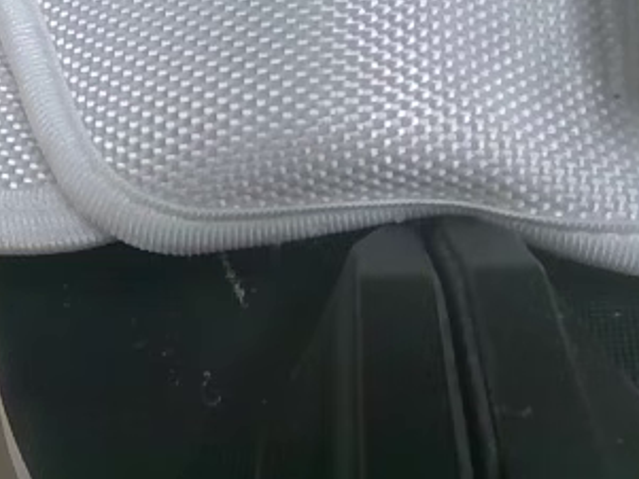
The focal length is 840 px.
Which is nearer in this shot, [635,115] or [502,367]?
[502,367]

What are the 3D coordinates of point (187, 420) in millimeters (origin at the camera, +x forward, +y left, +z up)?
(96, 15, -21)

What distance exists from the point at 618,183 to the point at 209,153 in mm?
46

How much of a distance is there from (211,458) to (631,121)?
61mm

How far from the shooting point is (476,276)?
7.3 cm

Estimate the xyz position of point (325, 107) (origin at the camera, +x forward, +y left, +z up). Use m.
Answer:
(0.091, -0.001, 0.014)

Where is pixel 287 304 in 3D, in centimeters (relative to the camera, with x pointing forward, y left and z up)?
(9.5, 0.4, -0.7)

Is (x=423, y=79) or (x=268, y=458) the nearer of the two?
(x=268, y=458)

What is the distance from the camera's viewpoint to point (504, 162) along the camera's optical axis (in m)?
0.088

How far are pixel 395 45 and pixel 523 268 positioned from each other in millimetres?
32

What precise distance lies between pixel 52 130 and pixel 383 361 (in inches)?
2.24

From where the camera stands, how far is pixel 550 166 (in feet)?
0.294

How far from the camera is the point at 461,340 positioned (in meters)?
0.066

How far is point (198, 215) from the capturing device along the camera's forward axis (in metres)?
0.093

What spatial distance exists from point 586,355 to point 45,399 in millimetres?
65

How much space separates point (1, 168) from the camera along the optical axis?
104 millimetres

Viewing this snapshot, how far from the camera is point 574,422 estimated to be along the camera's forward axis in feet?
0.197

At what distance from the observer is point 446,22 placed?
0.311 ft

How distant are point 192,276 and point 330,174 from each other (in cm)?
2.2

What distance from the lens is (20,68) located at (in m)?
0.106
